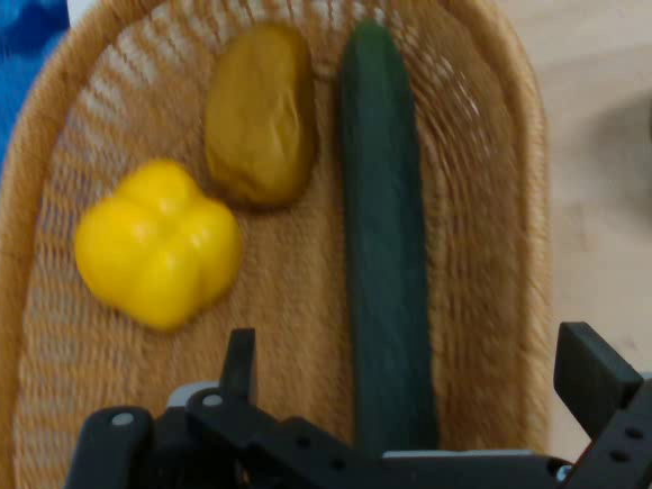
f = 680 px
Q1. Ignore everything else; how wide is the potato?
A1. about 5.7 cm

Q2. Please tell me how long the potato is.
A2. about 9.6 cm

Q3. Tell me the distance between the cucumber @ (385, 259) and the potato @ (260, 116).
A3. about 9.7 cm

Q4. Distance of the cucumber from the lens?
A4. about 30.4 cm

